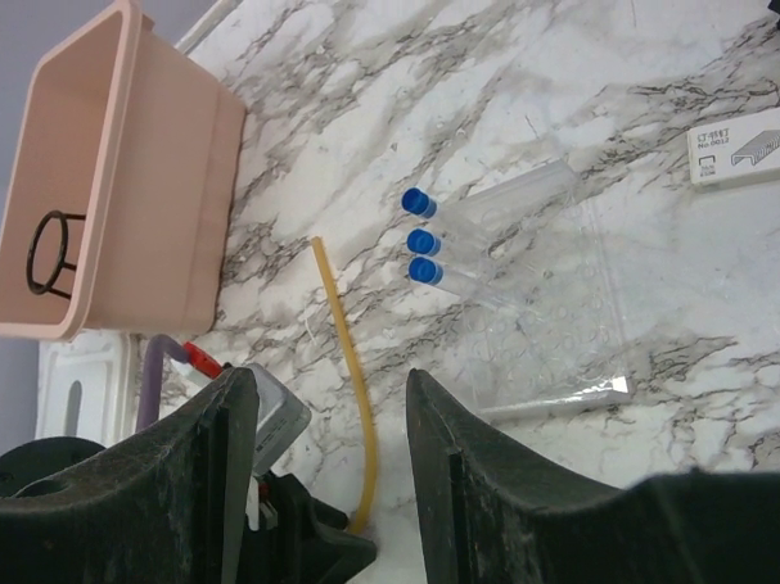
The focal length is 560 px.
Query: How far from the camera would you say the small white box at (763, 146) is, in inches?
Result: 10.3
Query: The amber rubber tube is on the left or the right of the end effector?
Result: right
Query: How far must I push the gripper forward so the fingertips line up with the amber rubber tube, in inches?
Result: 4.3
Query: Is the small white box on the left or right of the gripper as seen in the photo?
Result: right
